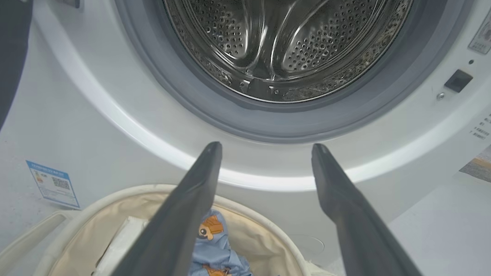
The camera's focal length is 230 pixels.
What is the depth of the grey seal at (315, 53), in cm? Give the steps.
True span ≈ 30.3 cm
Edges: (139, 53), (446, 53)
Apparent span = 446 − 139 = 307 px
Distance = focal length × true span / apparent span = 230 × 30.3 / 307 = 22.7 cm
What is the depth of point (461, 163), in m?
0.284
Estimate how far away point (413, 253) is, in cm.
63.0
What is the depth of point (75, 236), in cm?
22.9
